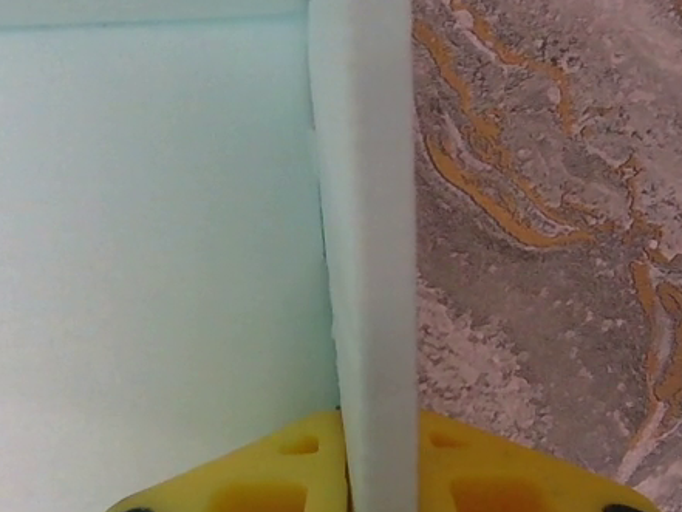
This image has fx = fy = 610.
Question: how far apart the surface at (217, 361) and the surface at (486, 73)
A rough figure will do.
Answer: Somewhere around 65 mm.

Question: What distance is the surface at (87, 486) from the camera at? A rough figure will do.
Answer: Depth: 100 mm.

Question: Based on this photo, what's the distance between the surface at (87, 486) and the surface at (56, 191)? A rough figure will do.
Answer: It's about 47 mm.

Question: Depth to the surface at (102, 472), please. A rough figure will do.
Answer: Approximately 100 mm.

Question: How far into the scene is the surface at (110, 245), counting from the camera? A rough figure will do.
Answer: 94 mm, roughly.

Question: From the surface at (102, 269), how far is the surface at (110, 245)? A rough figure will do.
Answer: Approximately 4 mm.

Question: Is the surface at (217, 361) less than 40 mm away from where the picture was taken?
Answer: no

